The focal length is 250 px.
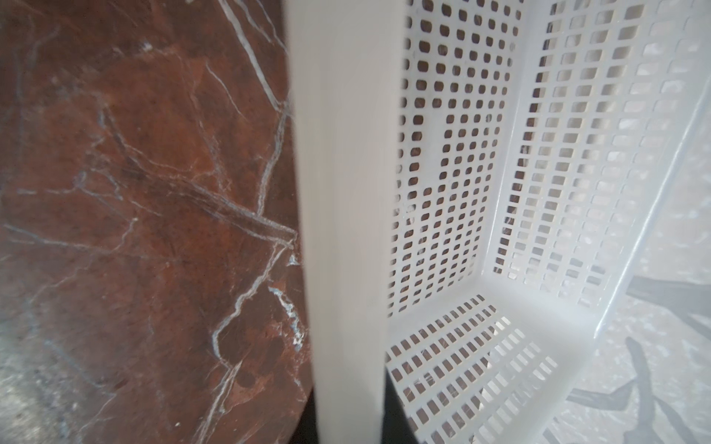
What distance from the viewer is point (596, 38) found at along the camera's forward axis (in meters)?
0.159

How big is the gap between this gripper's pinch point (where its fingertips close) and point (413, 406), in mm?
92

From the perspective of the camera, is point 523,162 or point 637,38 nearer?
point 637,38

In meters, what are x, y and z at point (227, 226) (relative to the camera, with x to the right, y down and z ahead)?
(-0.064, 0.003, 0.125)

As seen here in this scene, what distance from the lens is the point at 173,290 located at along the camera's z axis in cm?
12.0

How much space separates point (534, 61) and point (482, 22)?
57 millimetres

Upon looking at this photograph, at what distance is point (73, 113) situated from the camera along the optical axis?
8.7 cm

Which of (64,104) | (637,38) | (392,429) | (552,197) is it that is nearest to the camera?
(392,429)

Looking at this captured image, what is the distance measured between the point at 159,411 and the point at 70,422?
3.3 cm

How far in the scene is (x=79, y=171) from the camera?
0.092m

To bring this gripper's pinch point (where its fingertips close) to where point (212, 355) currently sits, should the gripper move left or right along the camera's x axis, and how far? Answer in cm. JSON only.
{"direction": "left", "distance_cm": 7.9}

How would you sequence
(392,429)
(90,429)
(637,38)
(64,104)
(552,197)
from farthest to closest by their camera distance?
(552,197) > (637,38) > (90,429) > (64,104) > (392,429)

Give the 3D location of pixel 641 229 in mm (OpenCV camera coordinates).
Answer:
(190, 5, 165)

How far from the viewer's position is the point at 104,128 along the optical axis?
9.2 cm

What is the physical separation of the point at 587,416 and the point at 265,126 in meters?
0.516

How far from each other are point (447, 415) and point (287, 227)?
0.147m

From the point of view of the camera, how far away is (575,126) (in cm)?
17.6

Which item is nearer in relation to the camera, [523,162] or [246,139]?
[246,139]

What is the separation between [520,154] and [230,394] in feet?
0.871

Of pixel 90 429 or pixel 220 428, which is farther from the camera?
pixel 220 428

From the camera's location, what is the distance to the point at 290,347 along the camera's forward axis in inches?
6.67

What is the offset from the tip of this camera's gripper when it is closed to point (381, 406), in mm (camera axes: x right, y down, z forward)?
(7, -11, -36)

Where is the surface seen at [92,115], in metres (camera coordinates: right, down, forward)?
(-0.094, -0.035, 0.090)

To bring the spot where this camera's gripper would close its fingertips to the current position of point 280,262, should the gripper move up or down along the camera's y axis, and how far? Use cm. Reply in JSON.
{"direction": "up", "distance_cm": 2.8}

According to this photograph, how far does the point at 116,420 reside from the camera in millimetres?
123

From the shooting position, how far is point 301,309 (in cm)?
16.6
